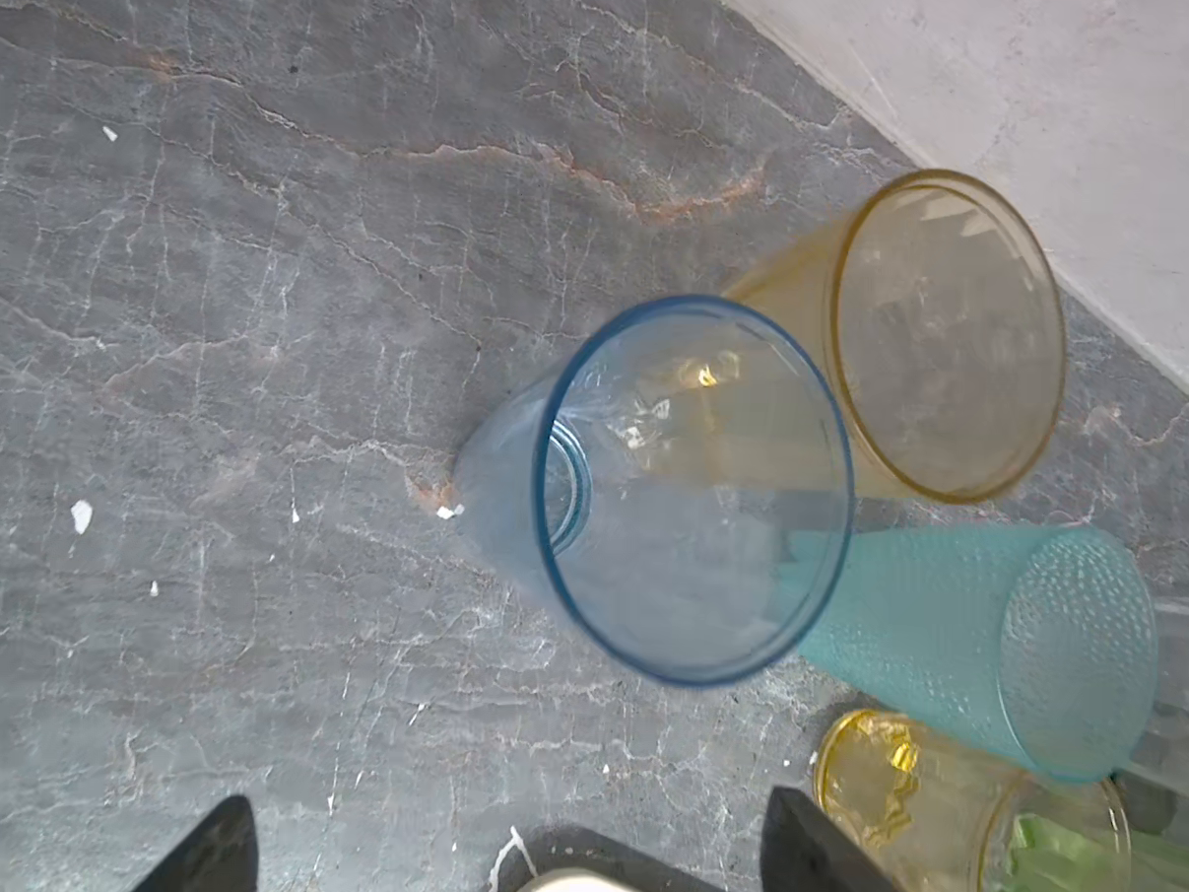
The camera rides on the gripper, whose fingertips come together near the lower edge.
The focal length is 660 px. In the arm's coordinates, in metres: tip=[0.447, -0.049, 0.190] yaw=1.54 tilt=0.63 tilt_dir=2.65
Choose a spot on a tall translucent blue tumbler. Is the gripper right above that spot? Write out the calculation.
Tall translucent blue tumbler: pixel (603, 479)
Spot straight below the gripper: (367, 640)
Error right in the image: about 0.101 m
Error up in the image: about 0.061 m
Image right, in the arm's axes = (cos(yaw), sin(yaw)) = (cos(1.54), sin(1.54)) = (0.031, 1.000)
Image up, in the arm's axes = (-sin(yaw), cos(yaw)) = (-1.000, 0.031)
Move = error right * image right + error up * image up = 0.101 * (0.031, 1.000) + 0.061 * (-1.000, 0.031) = (-0.058, 0.103) m
Goal = tip + move = (0.447, -0.049) + (-0.058, 0.103) = (0.389, 0.054) m
Length of the move = sqrt((-0.058)^2 + 0.103^2) = 0.118 m
Lined up (within 0.02 m)? 0.118 >= 0.02, so no
